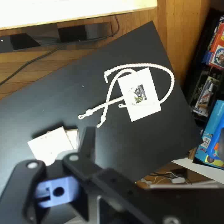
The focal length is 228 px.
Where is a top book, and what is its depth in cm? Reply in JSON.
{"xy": [51, 144], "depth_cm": 83.3}
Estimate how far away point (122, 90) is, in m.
0.87
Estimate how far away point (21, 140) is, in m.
0.84
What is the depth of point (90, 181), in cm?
9.3
